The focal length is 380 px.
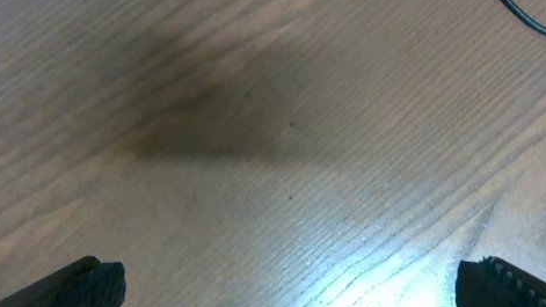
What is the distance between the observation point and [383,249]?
0.242 m

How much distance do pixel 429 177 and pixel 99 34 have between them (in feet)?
0.805

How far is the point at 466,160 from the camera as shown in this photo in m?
0.245

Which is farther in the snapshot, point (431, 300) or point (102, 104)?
point (102, 104)

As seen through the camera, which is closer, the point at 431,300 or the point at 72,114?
the point at 431,300

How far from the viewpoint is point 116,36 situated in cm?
26.3

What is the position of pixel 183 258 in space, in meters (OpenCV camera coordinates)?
(-0.057, 0.068, 0.246)

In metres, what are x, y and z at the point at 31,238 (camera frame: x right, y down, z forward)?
(-0.156, 0.055, 0.252)

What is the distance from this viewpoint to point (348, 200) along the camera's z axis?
0.246 meters

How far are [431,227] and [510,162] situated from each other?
0.070 metres

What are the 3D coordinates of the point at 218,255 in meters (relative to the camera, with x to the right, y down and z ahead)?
(-0.035, 0.066, 0.246)

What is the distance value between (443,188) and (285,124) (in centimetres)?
11.3

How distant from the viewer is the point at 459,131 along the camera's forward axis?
0.809ft

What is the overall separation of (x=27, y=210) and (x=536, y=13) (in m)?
0.372

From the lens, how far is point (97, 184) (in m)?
0.253

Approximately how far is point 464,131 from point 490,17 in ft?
0.276

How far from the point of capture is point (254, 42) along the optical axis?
25.9 centimetres

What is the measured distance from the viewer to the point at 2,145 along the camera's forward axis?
0.849 feet

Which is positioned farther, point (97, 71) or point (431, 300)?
point (97, 71)

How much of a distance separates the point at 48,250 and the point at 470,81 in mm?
302

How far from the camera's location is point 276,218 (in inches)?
9.70
